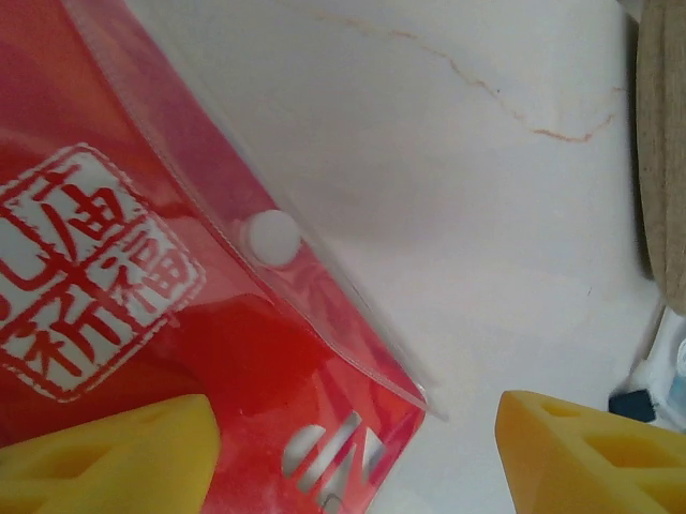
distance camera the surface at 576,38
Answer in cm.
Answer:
about 16.4 centimetres
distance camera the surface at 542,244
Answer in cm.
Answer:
about 16.4 centimetres
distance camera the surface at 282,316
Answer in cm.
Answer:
about 9.9 centimetres
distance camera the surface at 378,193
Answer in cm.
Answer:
about 12.0 centimetres
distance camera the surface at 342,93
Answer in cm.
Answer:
about 11.1 centimetres
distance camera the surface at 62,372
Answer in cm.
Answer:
about 7.5 centimetres
